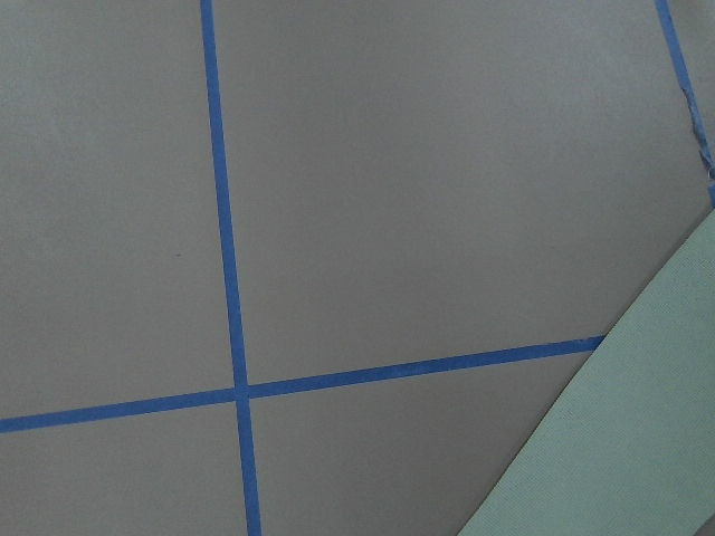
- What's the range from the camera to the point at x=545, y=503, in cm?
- The camera is 38.1 cm from the point at x=545, y=503.
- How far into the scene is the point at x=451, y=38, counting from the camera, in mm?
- I'd say 451 mm.
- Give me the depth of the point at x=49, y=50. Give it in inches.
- 17.4 in from the camera.
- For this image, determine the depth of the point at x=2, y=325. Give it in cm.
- 40.0 cm.
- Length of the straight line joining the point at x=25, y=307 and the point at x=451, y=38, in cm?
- Somewhere around 41.4 cm.
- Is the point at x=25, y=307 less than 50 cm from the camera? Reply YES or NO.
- YES
